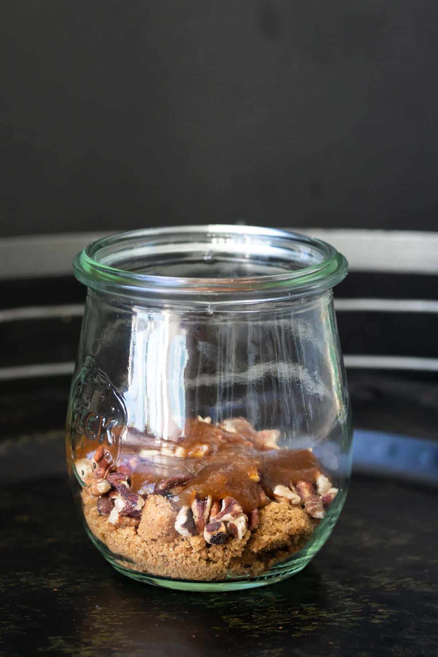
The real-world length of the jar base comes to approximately 4.6 cm.
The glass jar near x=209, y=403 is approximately 6.6 cm in width.
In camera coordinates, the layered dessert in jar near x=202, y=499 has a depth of 30.3 cm.
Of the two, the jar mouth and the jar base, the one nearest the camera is the jar base.
